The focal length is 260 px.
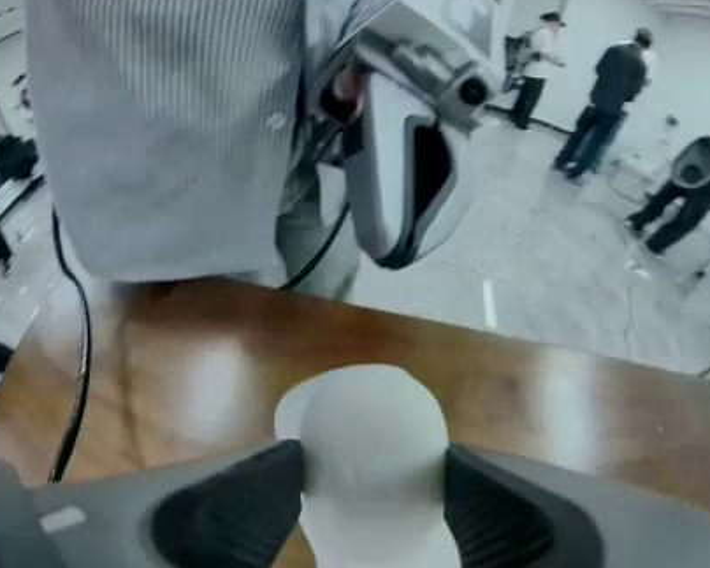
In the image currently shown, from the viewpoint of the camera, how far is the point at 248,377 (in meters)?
0.21

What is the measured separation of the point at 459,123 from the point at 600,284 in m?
1.53

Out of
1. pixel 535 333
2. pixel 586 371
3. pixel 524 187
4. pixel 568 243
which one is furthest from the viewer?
pixel 524 187

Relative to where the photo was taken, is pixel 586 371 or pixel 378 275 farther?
pixel 378 275

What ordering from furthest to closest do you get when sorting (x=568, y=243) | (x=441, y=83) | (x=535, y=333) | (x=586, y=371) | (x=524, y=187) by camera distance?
(x=524, y=187) > (x=568, y=243) > (x=535, y=333) > (x=586, y=371) > (x=441, y=83)

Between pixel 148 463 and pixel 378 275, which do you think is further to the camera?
pixel 378 275

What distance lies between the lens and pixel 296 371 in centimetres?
21.3

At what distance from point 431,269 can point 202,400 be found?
3.431 feet

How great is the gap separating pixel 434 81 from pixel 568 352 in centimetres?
27.2

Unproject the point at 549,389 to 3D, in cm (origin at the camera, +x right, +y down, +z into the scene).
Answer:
(18.0, 9.5, 19.7)

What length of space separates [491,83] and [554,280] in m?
1.30

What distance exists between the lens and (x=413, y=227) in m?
0.13

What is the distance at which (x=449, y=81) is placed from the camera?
14.5 centimetres

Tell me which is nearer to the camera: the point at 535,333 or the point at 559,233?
the point at 535,333

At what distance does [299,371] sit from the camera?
21.3 centimetres

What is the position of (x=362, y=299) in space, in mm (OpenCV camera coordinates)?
(31, 61, 1032)

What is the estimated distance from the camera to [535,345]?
8.95 inches

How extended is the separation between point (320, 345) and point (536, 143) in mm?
3008

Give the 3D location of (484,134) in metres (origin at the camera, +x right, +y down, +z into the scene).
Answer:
(1.144, -1.385, 2.122)

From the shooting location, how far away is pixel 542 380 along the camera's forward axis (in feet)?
0.67

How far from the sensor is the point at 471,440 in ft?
0.57

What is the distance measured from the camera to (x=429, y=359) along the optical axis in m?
0.22

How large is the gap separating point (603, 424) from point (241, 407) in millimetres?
331
